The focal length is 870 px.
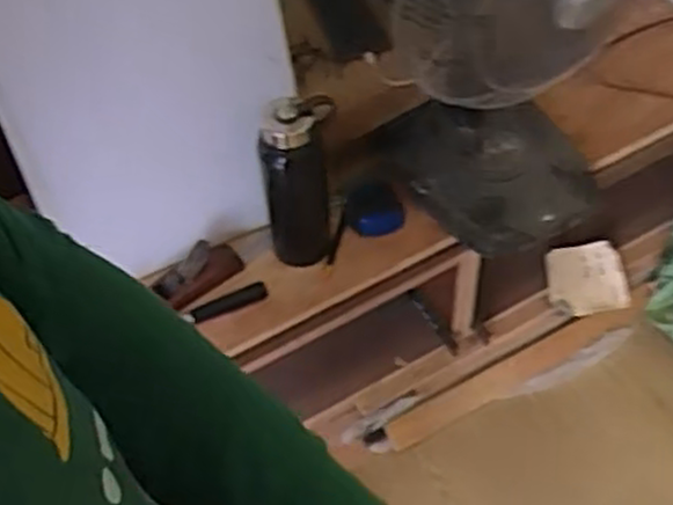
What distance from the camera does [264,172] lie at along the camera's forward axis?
1177mm

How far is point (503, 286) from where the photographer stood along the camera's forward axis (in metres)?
1.548

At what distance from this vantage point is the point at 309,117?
1.032 m

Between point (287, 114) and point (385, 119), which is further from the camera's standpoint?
point (385, 119)

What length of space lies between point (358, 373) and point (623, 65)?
2.265 feet

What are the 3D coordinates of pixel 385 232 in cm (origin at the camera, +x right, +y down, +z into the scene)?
(7.0, -2.9, 123.9)

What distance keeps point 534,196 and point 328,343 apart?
471mm

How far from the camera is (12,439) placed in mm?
266

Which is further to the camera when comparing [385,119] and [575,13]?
[385,119]

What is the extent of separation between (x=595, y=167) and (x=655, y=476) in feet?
1.763

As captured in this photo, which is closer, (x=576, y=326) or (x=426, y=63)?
(x=426, y=63)

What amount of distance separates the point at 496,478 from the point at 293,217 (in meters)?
0.592

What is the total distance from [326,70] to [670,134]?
21.56 inches

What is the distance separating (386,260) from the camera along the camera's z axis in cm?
121.3

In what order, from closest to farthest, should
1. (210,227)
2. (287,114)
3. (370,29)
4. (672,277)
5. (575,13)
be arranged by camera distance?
1. (575,13)
2. (287,114)
3. (210,227)
4. (370,29)
5. (672,277)

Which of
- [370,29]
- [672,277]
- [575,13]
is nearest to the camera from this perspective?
[575,13]

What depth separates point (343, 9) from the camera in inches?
53.16

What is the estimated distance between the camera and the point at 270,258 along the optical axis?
122.2 cm

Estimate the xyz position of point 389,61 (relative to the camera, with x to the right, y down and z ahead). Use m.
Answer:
(0.075, -0.268, 1.215)

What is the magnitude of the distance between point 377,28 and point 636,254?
2.180ft

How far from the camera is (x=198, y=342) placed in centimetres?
48.7

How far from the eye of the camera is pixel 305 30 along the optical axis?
1.280m

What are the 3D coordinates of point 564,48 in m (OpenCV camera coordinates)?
(0.268, -0.240, 1.012)
